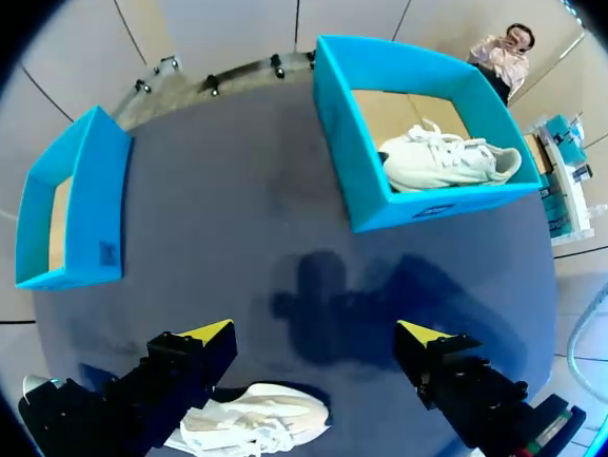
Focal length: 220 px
**Question:** Can you tell if the shoe near (250, 421) is closer to the camera than the spot at (221, 187)? (yes/no)
**Answer:** Yes.

**Question:** does the spot at (267, 376) sit closer to the lens than the spot at (285, 89) does
(yes/no)
**Answer:** Yes.

**Question:** Work out whether the spot at (298, 200) or the spot at (369, 223) is the more distant one.
**Answer:** The spot at (298, 200).

**Question:** Give an estimate of the distance between the shoe near (250, 421) and the spot at (221, 187). [centimetres]
**Answer:** 33.8 centimetres.

**Question:** Depth to the spot at (319, 222), please. [centimetres]
**Answer:** 32.7 centimetres.

**Question:** Not the pixel distance, the real one: how far is the spot at (267, 376) from the spot at (319, 222), in centimetres?
**Answer:** 24.6 centimetres.

**Question:** Estimate the distance between the camera and the spot at (162, 258). [centimetres]
**Answer:** 30.6 centimetres.

